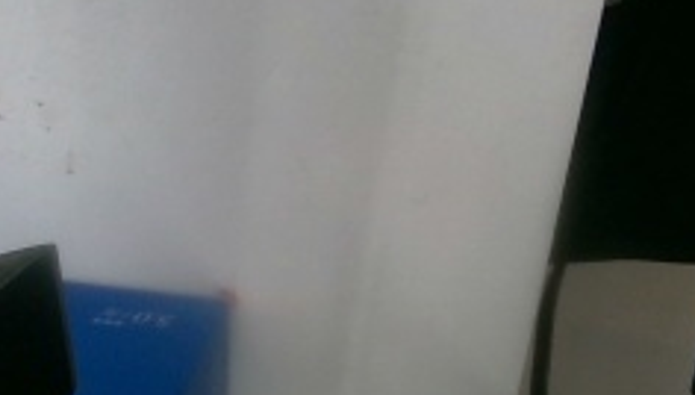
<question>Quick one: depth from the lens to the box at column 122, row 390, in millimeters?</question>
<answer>222mm.</answer>
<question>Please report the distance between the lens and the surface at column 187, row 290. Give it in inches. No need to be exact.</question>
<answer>Around 12in.</answer>
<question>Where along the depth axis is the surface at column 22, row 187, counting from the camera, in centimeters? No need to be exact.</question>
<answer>That's 29cm.</answer>
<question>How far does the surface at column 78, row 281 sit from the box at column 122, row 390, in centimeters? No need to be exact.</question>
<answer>Estimated: 10cm.</answer>
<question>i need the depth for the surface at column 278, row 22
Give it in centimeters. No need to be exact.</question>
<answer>Close to 27cm.</answer>
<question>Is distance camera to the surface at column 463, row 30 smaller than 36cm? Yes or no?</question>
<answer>Yes.</answer>
